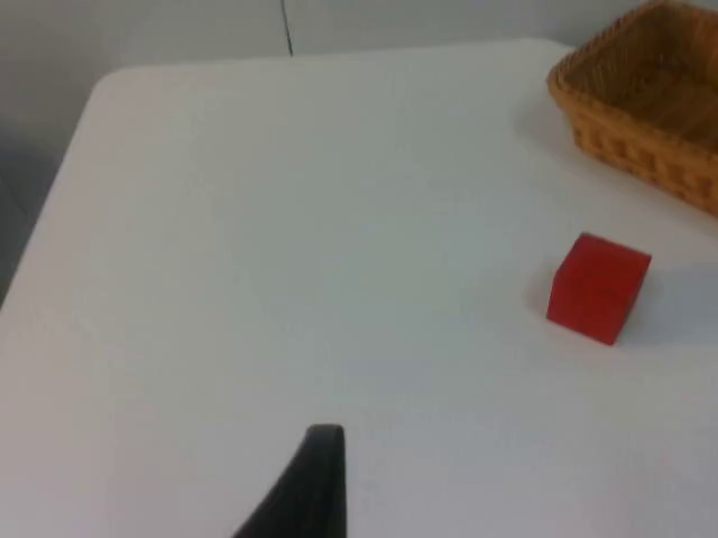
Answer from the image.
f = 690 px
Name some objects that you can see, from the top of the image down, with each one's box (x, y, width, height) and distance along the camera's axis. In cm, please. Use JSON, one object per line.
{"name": "brown wicker basket", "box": [547, 1, 171, 214], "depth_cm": 64.8}
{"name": "red cube", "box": [546, 233, 106, 112], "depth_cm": 45.6}

